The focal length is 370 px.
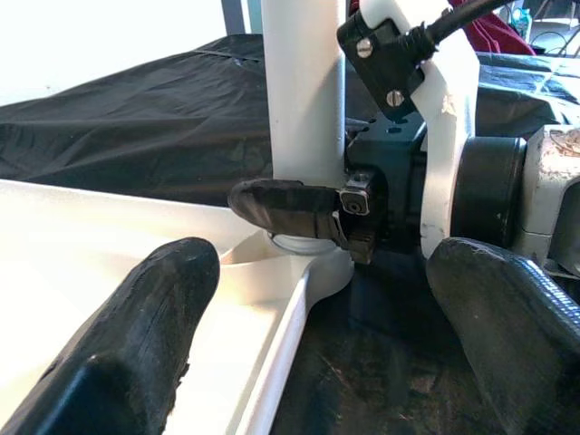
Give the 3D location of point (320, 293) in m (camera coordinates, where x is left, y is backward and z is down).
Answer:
(-0.014, -0.185, 0.038)

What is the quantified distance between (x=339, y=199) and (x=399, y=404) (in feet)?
0.288

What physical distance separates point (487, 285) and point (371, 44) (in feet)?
0.264

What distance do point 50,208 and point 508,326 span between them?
267 mm

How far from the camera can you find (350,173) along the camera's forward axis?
15.6 cm

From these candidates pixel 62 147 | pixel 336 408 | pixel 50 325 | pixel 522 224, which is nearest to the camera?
pixel 522 224

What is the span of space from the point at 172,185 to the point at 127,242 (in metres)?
0.076

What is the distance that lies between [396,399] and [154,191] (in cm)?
22.5

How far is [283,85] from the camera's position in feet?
0.482

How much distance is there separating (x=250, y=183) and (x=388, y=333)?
0.316 feet

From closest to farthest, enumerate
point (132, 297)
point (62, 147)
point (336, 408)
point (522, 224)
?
point (132, 297) → point (522, 224) → point (336, 408) → point (62, 147)

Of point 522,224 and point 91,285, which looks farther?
point 91,285

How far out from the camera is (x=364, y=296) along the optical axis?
193 mm

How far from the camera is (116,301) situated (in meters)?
0.067

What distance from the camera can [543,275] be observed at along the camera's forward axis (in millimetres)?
69

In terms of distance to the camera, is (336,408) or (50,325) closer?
(336,408)

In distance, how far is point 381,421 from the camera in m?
0.145

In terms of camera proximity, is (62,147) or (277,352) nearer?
(277,352)

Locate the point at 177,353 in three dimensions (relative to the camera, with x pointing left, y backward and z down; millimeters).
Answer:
(24, -74, 28)

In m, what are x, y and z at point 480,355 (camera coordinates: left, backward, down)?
(-0.040, -0.078, 0.029)

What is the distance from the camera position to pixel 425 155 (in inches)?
5.33

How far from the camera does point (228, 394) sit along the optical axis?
0.150 m

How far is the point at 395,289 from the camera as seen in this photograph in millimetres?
194
